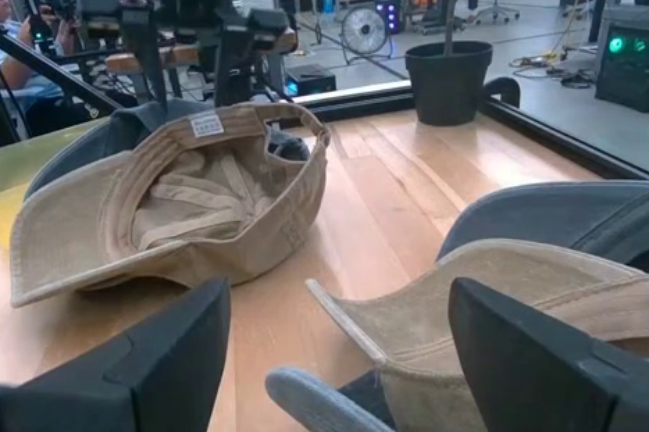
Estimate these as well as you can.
how long the tan hat near x=189, y=210 is, in centimetres? 27
Which of the two, the beige hat near x=624, y=304 or the grey cloth near x=114, y=138, is further from the camera? grey cloth
depth of the tan hat near x=189, y=210
(Unit: centimetres) 40
